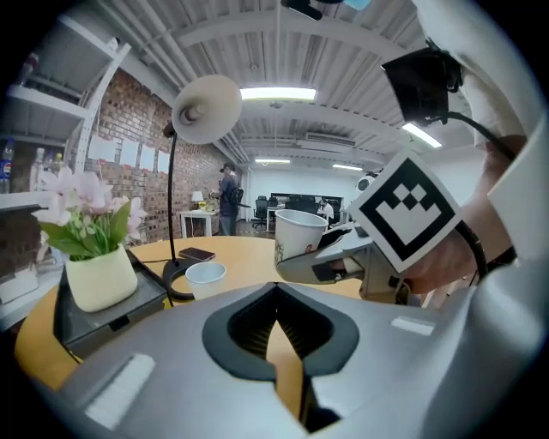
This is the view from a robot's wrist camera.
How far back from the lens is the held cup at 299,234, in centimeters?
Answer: 14.9 cm
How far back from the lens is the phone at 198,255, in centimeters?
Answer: 43.3 cm
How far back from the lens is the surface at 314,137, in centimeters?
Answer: 286.9 cm
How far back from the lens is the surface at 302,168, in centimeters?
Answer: 448.2 cm
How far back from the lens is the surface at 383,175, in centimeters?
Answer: 6.6 cm
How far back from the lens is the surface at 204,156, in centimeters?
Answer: 245.5 cm
